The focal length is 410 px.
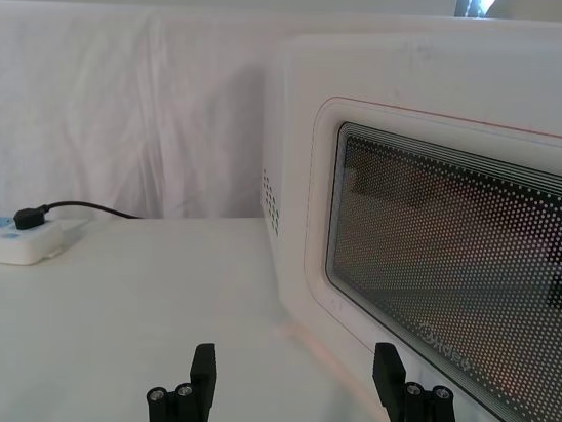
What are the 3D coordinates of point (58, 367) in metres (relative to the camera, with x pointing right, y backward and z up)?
(-0.175, -0.313, -0.123)

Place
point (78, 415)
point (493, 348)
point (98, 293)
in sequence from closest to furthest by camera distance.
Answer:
point (493, 348) < point (78, 415) < point (98, 293)

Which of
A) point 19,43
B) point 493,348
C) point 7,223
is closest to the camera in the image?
point 493,348

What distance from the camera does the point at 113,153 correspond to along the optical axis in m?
0.641

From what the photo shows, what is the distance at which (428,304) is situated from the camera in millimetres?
231

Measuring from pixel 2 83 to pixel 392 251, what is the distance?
0.629m

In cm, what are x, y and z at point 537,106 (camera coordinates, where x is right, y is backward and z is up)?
(10.1, -16.2, 4.1)

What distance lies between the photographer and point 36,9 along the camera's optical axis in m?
0.575

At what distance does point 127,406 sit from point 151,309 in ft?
0.397

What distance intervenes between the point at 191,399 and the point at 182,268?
1.093 feet

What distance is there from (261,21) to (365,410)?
1.762ft

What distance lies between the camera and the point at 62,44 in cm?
58.6

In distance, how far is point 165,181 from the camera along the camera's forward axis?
665 millimetres

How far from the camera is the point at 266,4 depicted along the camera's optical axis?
82.1cm

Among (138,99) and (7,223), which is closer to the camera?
(7,223)

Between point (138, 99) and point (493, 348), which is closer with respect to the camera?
point (493, 348)

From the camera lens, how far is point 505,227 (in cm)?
18.6

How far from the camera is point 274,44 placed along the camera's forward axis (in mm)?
616

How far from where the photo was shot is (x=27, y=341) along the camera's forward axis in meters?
0.339

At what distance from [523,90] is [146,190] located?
0.594 metres

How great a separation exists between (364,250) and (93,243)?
39.3 centimetres

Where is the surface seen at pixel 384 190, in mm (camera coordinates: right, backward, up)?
(62, -249, 12)

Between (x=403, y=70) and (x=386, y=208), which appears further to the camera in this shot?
(x=386, y=208)
